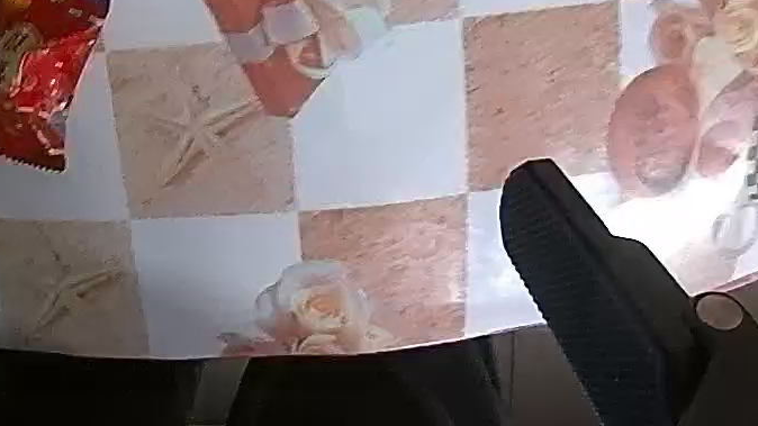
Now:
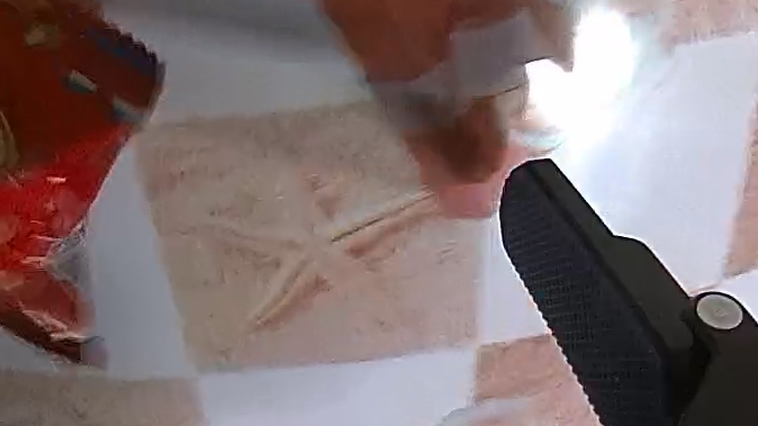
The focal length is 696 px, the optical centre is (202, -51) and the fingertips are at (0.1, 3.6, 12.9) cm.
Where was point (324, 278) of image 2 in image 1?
[203, 150]
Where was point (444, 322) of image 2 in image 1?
[274, 190]
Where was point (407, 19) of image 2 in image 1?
[241, 2]
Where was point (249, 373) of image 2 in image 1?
[160, 220]
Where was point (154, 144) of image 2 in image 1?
[115, 61]
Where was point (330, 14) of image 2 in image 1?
out of view
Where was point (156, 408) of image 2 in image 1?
[104, 247]
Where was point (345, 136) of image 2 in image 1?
[211, 62]
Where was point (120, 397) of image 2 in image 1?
[83, 237]
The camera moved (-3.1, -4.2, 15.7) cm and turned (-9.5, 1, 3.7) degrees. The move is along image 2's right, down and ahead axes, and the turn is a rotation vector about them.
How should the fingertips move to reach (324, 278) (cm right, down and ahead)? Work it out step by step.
Match in image 1: (203, 150)
Lens distortion: too large to triangulate
Estimated depth ≈ 15.6 cm
Right of the camera ≈ 3.0 cm
Down from the camera ≈ 8.1 cm
From the fingertips = (right, down, depth) - fingertips = (3.0, 8.1, 15.6) - (0.1, 3.6, 12.9) = (2.9, 4.5, 2.7) cm
Between the fingers? no
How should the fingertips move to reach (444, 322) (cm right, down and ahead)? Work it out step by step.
Match in image 1: (274, 190)
Lens distortion: too large to triangulate
Estimated depth ≈ 15.6 cm
Right of the camera ≈ 6.4 cm
Down from the camera ≈ 9.8 cm
From the fingertips = (right, down, depth) - fingertips = (6.4, 9.8, 15.6) - (0.1, 3.6, 12.9) = (6.3, 6.2, 2.7) cm
Between the fingers? no
